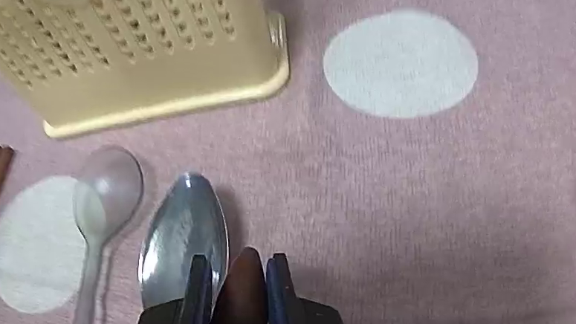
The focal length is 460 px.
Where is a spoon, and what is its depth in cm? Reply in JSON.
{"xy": [189, 218], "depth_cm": 15.0}
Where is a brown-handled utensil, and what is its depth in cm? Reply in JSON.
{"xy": [238, 318], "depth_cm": 10.8}
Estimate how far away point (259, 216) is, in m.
0.169
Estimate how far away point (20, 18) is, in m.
0.169
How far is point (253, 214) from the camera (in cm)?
17.1
